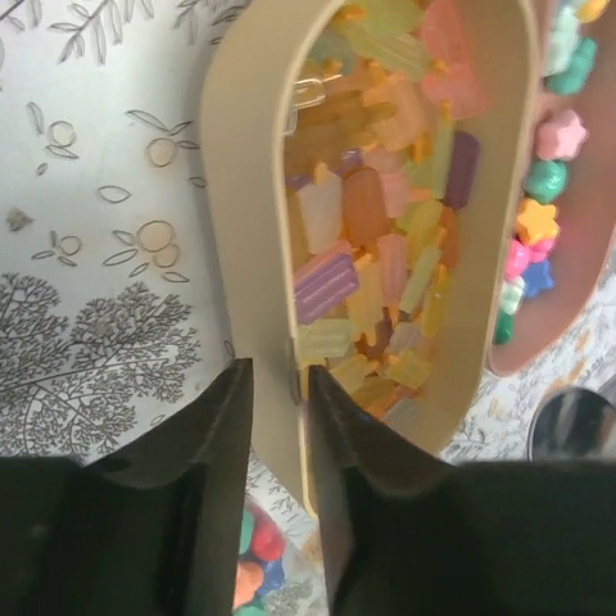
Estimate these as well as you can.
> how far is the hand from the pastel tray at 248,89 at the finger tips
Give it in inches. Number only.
3.1
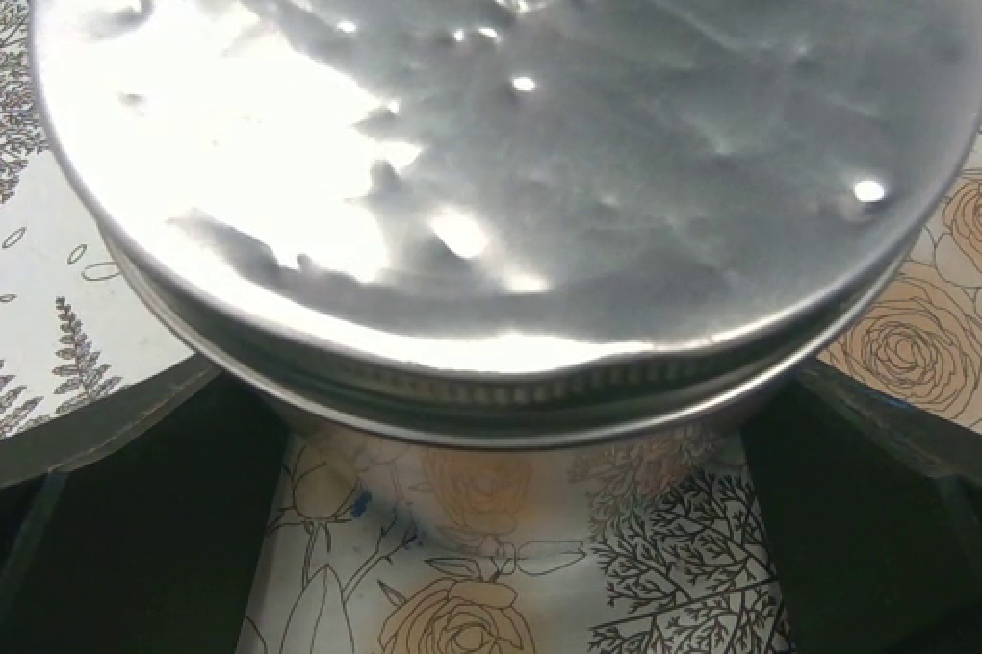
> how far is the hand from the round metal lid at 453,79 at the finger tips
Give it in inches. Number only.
3.7
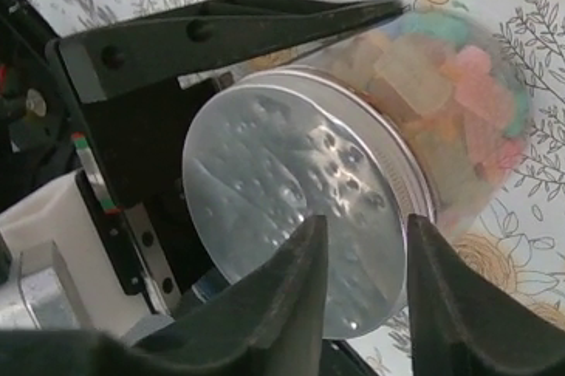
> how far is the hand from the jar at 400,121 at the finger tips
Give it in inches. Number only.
1.7
